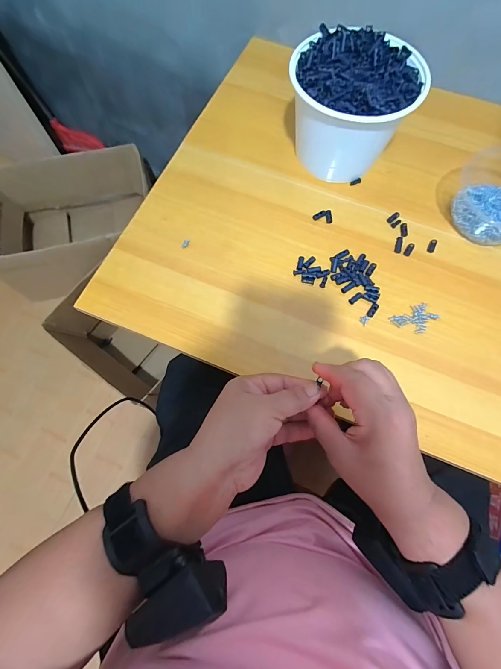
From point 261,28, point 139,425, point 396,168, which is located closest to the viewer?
point 396,168

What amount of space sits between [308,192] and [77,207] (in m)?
0.876

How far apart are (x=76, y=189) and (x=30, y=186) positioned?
0.120m

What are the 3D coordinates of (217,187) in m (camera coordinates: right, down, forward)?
(-0.050, -0.222, 0.475)

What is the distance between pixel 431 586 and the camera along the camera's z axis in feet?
0.717

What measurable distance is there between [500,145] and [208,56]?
1.876ft

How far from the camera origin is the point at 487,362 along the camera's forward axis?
379 mm

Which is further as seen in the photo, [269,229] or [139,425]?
[139,425]

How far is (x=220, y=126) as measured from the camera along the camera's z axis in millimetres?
500

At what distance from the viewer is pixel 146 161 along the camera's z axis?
948 millimetres

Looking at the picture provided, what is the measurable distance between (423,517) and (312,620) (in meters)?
0.105

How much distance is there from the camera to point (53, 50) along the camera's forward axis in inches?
30.68

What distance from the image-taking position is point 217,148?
0.491 m

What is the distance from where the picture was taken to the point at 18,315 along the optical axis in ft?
3.174

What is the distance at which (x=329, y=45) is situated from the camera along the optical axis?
392mm

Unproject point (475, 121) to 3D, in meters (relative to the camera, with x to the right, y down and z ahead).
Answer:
(0.370, -0.349, 0.517)

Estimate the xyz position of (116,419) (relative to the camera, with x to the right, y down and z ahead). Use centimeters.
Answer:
(-35.3, 22.3, 82.8)

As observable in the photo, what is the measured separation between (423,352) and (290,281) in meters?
0.184

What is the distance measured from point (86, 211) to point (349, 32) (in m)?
0.923

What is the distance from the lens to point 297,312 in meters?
0.402

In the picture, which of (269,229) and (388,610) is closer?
(388,610)

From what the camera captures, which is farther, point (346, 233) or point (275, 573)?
point (346, 233)

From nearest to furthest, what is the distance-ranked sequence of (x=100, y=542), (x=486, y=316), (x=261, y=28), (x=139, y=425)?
(x=100, y=542), (x=486, y=316), (x=261, y=28), (x=139, y=425)
